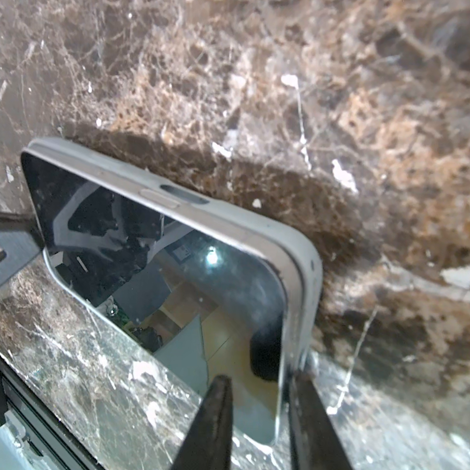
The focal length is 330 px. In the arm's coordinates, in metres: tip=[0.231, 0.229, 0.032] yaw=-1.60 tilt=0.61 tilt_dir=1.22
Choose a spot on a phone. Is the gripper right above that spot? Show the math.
Phone: at (201, 276)
Where the gripper would land: (271, 373)
Offset right in the picture ≈ -0.027 m
Offset up in the picture ≈ 0.024 m
Picture right, in the arm's axes = (cos(yaw), sin(yaw)) = (cos(-1.60), sin(-1.60)) = (-0.029, -1.000)
Picture up, in the arm's axes = (-sin(yaw), cos(yaw)) = (1.000, -0.029)
Move = offset right × picture right + offset up × picture up = -0.027 × (-0.029, -1.000) + 0.024 × (1.000, -0.029) = (0.025, 0.026) m
Goal = tip + move = (0.231, 0.229) + (0.025, 0.026) = (0.256, 0.255) m
Distance to move = √(0.025² + 0.026²) = 0.036 m
Lined up (within 0.02 m)? 0.036 ≥ 0.02, so no
